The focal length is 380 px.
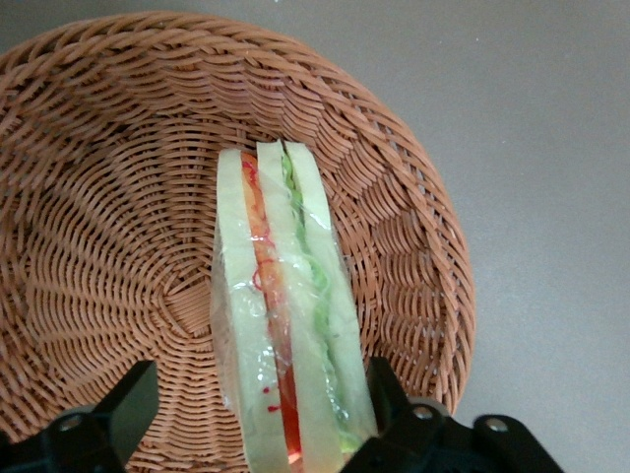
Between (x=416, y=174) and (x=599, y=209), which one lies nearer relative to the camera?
(x=416, y=174)

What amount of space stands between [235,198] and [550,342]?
22.2cm

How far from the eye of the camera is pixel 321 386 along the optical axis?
0.419 feet

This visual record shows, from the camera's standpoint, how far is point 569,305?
0.798 feet

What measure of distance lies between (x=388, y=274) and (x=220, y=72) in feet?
0.446

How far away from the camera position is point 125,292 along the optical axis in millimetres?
225

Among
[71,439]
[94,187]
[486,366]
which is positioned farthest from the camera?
[486,366]

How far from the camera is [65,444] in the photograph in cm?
9.7

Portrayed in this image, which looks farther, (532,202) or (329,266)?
(532,202)

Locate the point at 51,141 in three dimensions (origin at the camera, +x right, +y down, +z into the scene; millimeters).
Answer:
(-141, -53, 201)

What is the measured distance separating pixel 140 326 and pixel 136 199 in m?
0.076

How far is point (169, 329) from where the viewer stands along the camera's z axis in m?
0.230

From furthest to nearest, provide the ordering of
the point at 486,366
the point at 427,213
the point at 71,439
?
the point at 486,366
the point at 427,213
the point at 71,439

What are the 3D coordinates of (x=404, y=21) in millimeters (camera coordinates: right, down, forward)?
(49, -126, 216)

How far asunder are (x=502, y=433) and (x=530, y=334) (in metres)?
0.174

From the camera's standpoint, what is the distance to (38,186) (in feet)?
0.701

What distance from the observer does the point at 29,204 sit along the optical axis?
8.54 inches

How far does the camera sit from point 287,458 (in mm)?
124

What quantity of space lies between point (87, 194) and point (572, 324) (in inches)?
12.15

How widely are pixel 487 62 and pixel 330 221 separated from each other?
143 millimetres

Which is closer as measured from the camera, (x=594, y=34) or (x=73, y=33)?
(x=73, y=33)

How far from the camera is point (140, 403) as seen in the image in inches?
5.25

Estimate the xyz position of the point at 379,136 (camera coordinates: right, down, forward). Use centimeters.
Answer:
(2.8, -4.7, 17.1)
